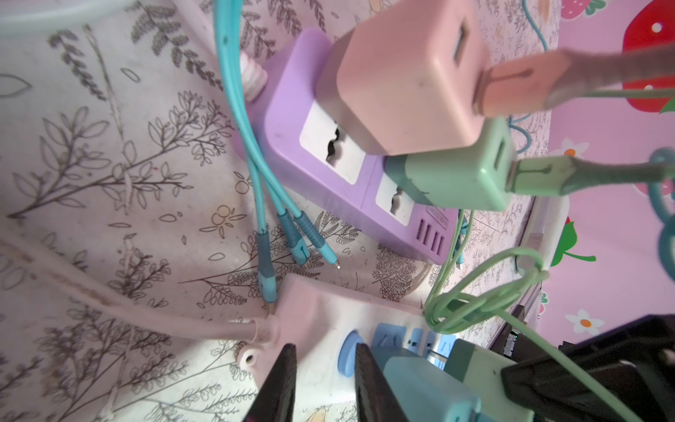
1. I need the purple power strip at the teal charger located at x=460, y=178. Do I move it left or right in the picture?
right
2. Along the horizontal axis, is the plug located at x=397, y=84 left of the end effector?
no
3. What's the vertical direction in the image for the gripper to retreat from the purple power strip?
down
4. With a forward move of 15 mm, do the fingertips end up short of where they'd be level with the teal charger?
yes
